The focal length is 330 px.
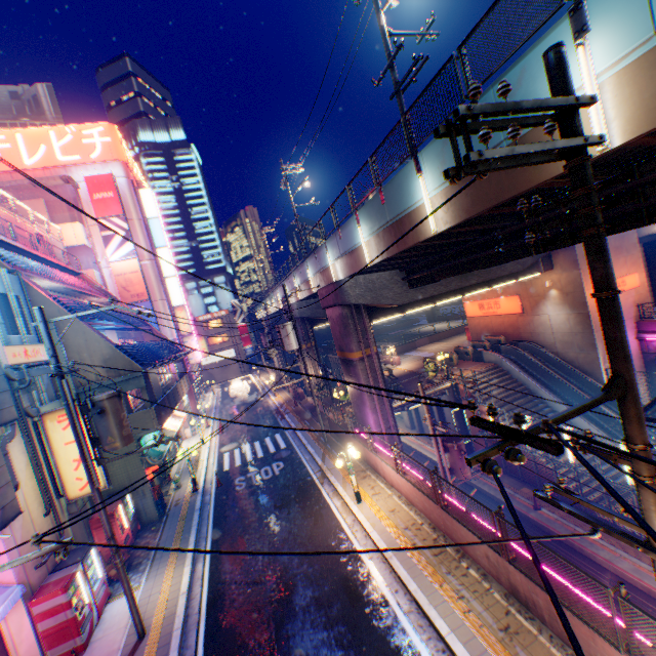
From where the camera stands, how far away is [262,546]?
1249cm

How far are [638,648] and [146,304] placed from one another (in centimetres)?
3878

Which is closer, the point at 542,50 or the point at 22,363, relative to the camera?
the point at 542,50

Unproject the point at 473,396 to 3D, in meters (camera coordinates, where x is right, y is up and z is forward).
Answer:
(10.47, -4.92, 23.67)

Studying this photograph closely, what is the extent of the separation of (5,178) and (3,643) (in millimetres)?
39804

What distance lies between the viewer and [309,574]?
10.6m

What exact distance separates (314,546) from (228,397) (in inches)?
1386

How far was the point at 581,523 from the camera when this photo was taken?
16766 mm

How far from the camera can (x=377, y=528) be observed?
11.5 m

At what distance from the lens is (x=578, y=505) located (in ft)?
58.7

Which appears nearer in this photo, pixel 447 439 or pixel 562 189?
pixel 562 189

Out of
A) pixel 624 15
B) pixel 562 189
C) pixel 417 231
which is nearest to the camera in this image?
pixel 624 15

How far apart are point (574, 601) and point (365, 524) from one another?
262 inches

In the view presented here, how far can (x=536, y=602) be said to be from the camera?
720 centimetres

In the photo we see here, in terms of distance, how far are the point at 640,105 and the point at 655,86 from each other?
0.84 feet

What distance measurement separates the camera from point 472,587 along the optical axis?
8.46 meters

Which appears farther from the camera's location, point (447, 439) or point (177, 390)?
point (177, 390)

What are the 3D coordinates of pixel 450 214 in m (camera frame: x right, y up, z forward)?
(3.64, 3.37, 9.75)

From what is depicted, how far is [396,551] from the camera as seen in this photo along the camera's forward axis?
10273 mm

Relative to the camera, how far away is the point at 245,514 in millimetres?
15039

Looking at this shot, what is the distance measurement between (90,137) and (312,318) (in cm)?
2981

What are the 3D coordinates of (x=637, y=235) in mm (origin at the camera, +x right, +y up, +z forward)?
(23614, 7088, 25062)

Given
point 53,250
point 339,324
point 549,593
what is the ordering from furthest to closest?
point 53,250
point 339,324
point 549,593
